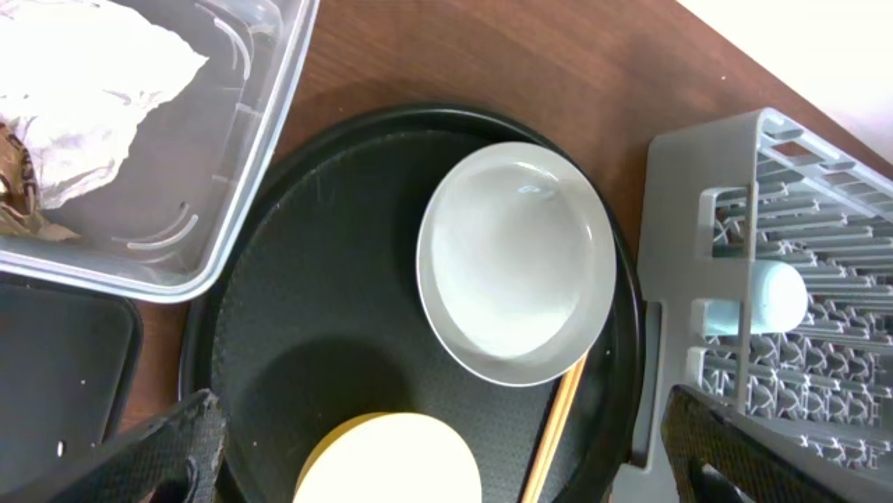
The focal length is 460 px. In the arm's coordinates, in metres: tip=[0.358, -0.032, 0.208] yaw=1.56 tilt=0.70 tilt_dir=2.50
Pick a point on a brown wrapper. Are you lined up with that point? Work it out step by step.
Brown wrapper: at (23, 222)
Spot straight below the gripper: (295, 331)
Gap right in the picture ≈ -0.129 m
Gap up in the picture ≈ 0.056 m
Picture right, in the arm's axes = (cos(yaw), sin(yaw)) = (cos(1.56), sin(1.56)) = (0.011, 1.000)
Picture up, in the arm's axes = (-sin(yaw), cos(yaw)) = (-1.000, 0.011)
Move = gap right * picture right + gap up * picture up = -0.129 * (0.011, 1.000) + 0.056 * (-1.000, 0.011) = (-0.057, -0.128) m
Goal = tip + move = (0.358, -0.032) + (-0.057, -0.128) = (0.301, -0.160) m
Distance to move = sqrt((-0.057)^2 + (-0.128)^2) = 0.140 m
Lined up (within 0.02 m)? 0.140 >= 0.02, so no
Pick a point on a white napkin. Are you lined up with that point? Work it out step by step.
White napkin: at (98, 64)
Spot straight below the gripper: (295, 331)
Gap right in the picture ≈ -0.104 m
Gap up in the picture ≈ 0.137 m
Picture right, in the arm's axes = (cos(yaw), sin(yaw)) = (cos(1.56), sin(1.56)) = (0.011, 1.000)
Picture up, in the arm's axes = (-sin(yaw), cos(yaw)) = (-1.000, 0.011)
Move = gap right * picture right + gap up * picture up = -0.104 * (0.011, 1.000) + 0.137 * (-1.000, 0.011) = (-0.138, -0.102) m
Goal = tip + move = (0.358, -0.032) + (-0.138, -0.102) = (0.220, -0.134) m
Distance to move = sqrt((-0.138)^2 + (-0.102)^2) = 0.172 m
Lined up (within 0.02 m)? 0.172 >= 0.02, so no
